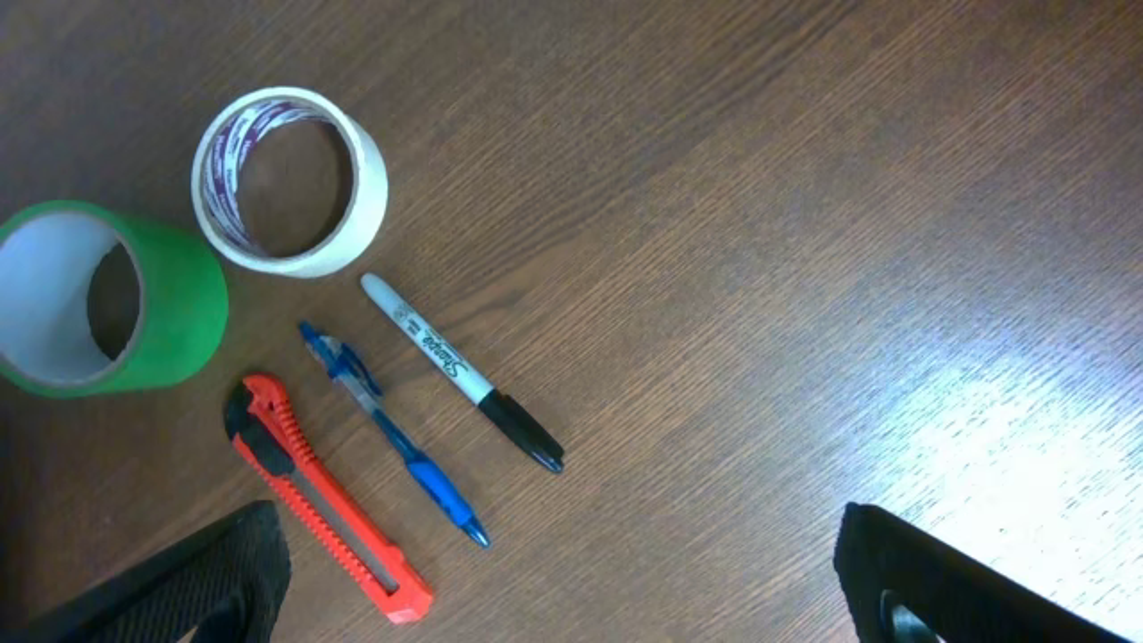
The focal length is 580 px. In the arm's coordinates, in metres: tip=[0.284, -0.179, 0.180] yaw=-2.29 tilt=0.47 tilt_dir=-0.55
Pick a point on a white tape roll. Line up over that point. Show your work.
White tape roll: at (279, 106)
Going straight down, the gripper lands at: (601, 406)
Gap right in the picture ~ -0.160 m
Gap up in the picture ~ 0.147 m
Picture right, in the arm's axes = (cos(yaw), sin(yaw)) = (cos(-2.29), sin(-2.29)) = (-0.659, -0.752)
Picture up, in the arm's axes = (-sin(yaw), cos(yaw)) = (0.752, -0.659)
Move = gap right * picture right + gap up * picture up = -0.160 * (-0.659, -0.752) + 0.147 * (0.752, -0.659) = (0.216, 0.023) m
Target = tip + move = (0.284, -0.179) + (0.216, 0.023) = (0.500, -0.156) m
Length of the move = sqrt(0.216**2 + 0.023**2) = 0.217 m
Lined up before moving (within 0.02 m)? 0.217 >= 0.02, so no
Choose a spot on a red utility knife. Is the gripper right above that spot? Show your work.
Red utility knife: at (263, 431)
Going straight down, the gripper lands at: (601, 406)
Gap right in the picture ~ -0.168 m
Gap up in the picture ~ -0.016 m
Picture right, in the arm's axes = (cos(yaw), sin(yaw)) = (cos(-2.29), sin(-2.29)) = (-0.659, -0.752)
Picture up, in the arm's axes = (-sin(yaw), cos(yaw)) = (0.752, -0.659)
Move = gap right * picture right + gap up * picture up = -0.168 * (-0.659, -0.752) + (-0.016) * (0.752, -0.659) = (0.099, 0.137) m
Target = tip + move = (0.284, -0.179) + (0.099, 0.137) = (0.383, -0.042) m
Length of the move = sqrt(0.099**2 + 0.137**2) = 0.169 m
Lined up (within 0.02 m)? 0.169 >= 0.02, so no
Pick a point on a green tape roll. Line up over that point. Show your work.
Green tape roll: at (61, 234)
Going straight down, the gripper lands at: (601, 406)
Gap right in the picture ~ -0.258 m
Gap up in the picture ~ 0.079 m
Picture right, in the arm's axes = (cos(yaw), sin(yaw)) = (cos(-2.29), sin(-2.29)) = (-0.659, -0.752)
Picture up, in the arm's axes = (-sin(yaw), cos(yaw)) = (0.752, -0.659)
Move = gap right * picture right + gap up * picture up = -0.258 * (-0.659, -0.752) + 0.079 * (0.752, -0.659) = (0.229, 0.142) m
Target = tip + move = (0.284, -0.179) + (0.229, 0.142) = (0.513, -0.037) m
Length of the move = sqrt(0.229**2 + 0.142**2) = 0.269 m
Lined up before moving (within 0.02 m)? 0.269 >= 0.02, so no
